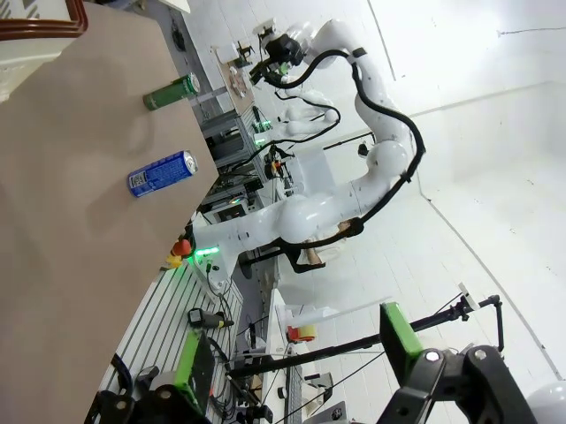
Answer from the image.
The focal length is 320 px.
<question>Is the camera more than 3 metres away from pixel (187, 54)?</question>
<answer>Yes</answer>
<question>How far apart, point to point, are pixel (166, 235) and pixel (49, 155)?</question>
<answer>0.379 metres</answer>
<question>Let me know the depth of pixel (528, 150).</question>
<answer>4.101 metres</answer>
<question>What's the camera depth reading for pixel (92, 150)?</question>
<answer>0.514 metres</answer>
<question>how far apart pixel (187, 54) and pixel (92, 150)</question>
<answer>3.973 metres</answer>
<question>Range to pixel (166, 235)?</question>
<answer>0.739 metres</answer>
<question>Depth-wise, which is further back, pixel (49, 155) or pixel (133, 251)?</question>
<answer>Pixel (133, 251)</answer>
